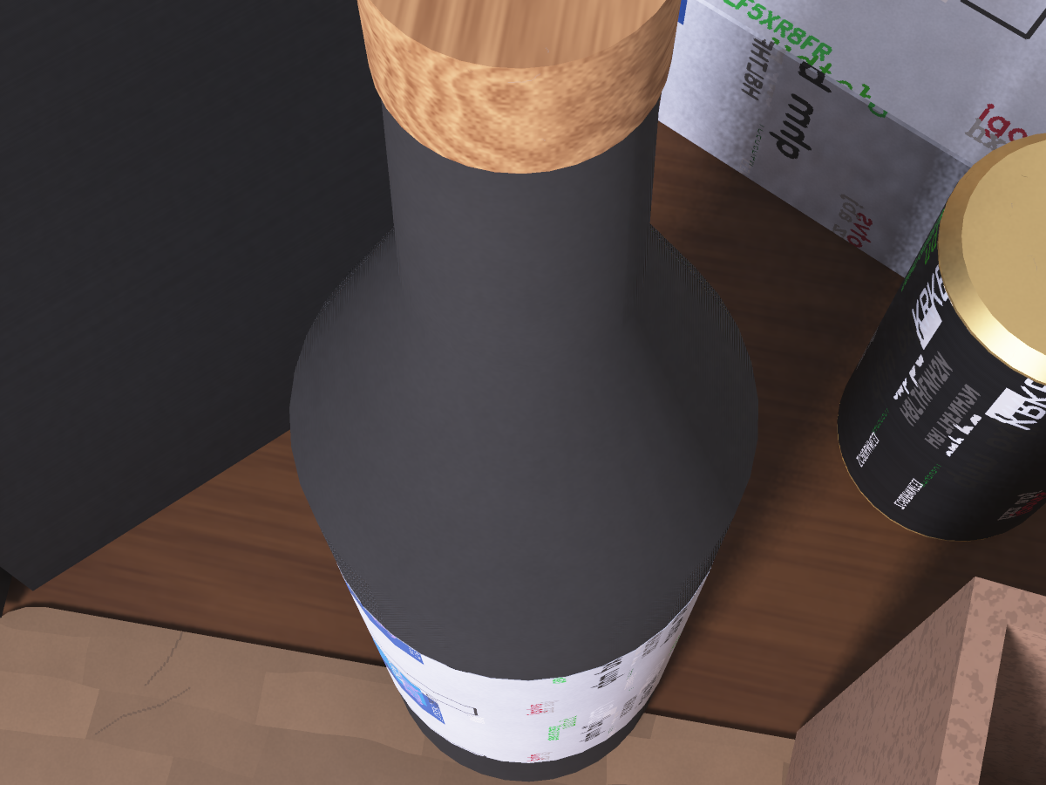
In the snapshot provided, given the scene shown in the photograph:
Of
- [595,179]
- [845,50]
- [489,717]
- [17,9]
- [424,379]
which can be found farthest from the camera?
[845,50]

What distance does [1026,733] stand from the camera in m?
0.29

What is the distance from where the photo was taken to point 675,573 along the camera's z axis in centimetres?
21.8

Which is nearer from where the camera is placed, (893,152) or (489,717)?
(489,717)

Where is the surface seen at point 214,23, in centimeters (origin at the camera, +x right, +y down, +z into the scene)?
(-5.6, -6.7, 26.0)

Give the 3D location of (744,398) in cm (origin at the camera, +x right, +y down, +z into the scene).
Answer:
(3.5, 0.1, 22.3)

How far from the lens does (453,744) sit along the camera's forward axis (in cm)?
35.5

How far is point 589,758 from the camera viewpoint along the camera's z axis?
37.5 centimetres

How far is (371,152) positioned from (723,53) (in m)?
0.14

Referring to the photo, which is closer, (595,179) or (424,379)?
(595,179)

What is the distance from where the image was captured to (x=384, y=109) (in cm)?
14.3

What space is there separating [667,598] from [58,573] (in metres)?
0.24

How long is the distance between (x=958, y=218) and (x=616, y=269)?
18.0 cm

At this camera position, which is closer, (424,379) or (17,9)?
(424,379)

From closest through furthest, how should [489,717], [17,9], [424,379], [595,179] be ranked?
[595,179] < [424,379] < [17,9] < [489,717]

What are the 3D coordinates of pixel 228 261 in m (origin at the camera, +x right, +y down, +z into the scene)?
(-0.068, -0.030, 0.329)

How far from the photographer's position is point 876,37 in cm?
39.8

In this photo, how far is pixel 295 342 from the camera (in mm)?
383

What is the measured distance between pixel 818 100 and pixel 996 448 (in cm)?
11.7

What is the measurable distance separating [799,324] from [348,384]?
0.27 m

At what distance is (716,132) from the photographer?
45.1 centimetres

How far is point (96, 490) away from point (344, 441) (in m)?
0.20

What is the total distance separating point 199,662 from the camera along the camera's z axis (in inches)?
15.83
